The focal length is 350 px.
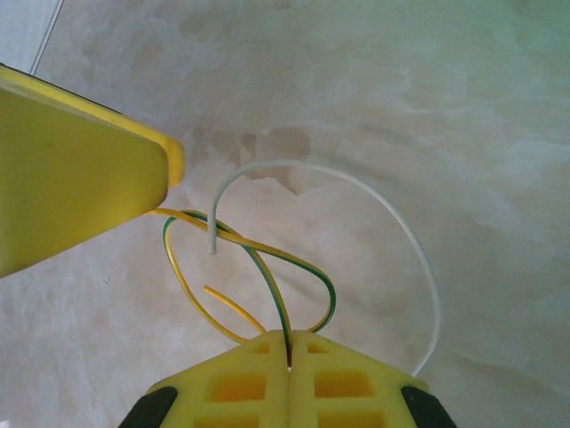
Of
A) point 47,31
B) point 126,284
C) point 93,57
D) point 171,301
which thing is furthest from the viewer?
point 47,31

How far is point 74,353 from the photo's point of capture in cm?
20.6

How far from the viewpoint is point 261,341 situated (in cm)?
8.3

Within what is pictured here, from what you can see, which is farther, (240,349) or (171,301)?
(171,301)

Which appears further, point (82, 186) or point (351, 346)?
point (351, 346)

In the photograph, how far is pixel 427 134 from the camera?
0.389ft

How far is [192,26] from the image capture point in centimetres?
20.7

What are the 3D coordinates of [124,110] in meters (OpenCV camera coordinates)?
(-0.107, -0.071, 0.231)

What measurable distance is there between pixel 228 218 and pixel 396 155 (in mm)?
78

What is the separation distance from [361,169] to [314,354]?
0.07m

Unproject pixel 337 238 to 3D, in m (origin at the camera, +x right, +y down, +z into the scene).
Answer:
(0.019, 0.008, 0.129)

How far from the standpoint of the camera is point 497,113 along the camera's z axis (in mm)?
108

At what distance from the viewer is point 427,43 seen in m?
0.12

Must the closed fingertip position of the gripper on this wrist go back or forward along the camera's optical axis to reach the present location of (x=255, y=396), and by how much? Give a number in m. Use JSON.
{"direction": "back", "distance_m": 0.021}

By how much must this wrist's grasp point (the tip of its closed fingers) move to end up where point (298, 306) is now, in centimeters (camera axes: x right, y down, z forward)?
(0.4, -0.2, 3.9)

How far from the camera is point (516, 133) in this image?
0.342 ft

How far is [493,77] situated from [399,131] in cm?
3.3

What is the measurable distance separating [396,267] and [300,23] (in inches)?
4.68

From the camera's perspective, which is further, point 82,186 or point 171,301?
point 171,301

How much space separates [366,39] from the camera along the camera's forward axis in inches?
5.49

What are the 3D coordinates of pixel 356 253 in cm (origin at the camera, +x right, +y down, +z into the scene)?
(2.5, 1.3, 12.4)

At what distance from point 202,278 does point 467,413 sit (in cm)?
11.3

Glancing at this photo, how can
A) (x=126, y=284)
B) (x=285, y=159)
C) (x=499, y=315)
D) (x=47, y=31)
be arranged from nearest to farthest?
(x=499, y=315)
(x=285, y=159)
(x=126, y=284)
(x=47, y=31)

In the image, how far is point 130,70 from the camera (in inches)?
9.33

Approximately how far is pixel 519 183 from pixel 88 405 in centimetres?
22.6

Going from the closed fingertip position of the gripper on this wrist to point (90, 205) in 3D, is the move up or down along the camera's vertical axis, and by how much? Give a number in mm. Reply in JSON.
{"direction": "up", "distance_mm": 38}

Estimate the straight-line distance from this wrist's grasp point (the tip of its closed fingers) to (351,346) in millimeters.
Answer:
34
